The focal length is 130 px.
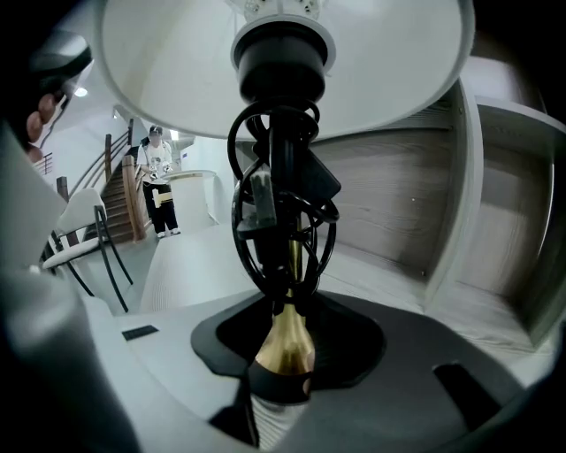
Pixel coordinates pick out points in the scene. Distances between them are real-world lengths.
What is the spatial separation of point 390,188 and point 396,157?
65mm

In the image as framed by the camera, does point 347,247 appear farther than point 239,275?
Yes

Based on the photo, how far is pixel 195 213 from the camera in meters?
1.069

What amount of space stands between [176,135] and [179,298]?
15.608 feet

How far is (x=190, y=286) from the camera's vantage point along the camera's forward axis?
19.7cm

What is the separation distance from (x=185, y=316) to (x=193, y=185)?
1.140 metres

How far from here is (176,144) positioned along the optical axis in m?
2.928

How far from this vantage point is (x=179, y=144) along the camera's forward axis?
2.985 meters

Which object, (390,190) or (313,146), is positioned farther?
(313,146)

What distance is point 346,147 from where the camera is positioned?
0.280 m

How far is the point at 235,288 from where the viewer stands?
200mm

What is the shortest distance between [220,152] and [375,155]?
1353 mm

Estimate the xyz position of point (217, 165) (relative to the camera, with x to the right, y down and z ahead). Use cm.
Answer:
(-75.1, -65.1, 131.4)

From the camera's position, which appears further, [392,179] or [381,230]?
[381,230]

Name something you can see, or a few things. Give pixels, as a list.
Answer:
- brass stem (286, 341)
- shade (376, 57)

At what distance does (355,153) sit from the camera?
10.63 inches

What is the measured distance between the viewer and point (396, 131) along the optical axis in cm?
18.4

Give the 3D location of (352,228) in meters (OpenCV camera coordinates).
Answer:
(0.171, 0.010, 0.320)
